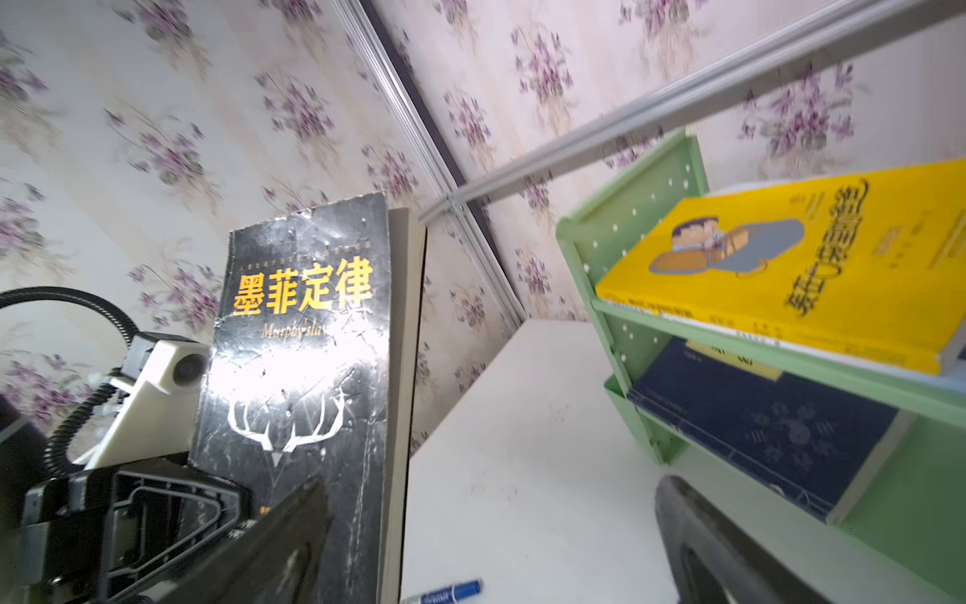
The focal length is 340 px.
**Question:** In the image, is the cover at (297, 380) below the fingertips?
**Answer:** no

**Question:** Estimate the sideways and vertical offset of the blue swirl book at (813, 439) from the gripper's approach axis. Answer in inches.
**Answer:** 10.0 in right, 4.8 in down

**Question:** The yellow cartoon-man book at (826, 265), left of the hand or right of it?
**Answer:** right

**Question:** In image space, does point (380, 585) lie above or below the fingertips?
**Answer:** below

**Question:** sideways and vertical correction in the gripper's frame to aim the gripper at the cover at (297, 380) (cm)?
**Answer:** 11.2 cm left, 4.3 cm down

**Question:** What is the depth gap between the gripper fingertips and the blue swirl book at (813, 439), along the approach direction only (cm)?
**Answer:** 12.5 cm

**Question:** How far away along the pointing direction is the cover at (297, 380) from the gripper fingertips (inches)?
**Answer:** 3.9 in

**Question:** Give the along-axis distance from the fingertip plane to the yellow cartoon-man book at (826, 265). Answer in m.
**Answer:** 0.129 m

